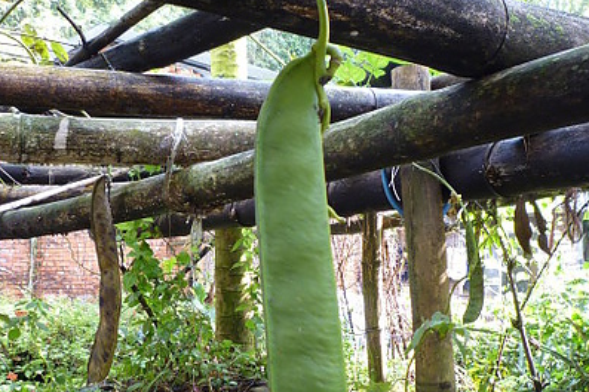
The real-world distance between the dried brown bean pod at (106, 285) and the large green bean pod at (298, 355) is approximately 661 mm.
Of the large green bean pod at (298, 355) and the dried brown bean pod at (106, 285), the camera is closer to the large green bean pod.
Pixel (131, 92) sits 1131 mm from the camera.
Pixel (202, 123) sits 1243 mm from the camera.
The camera is separated from pixel (413, 214) by 1109 mm.
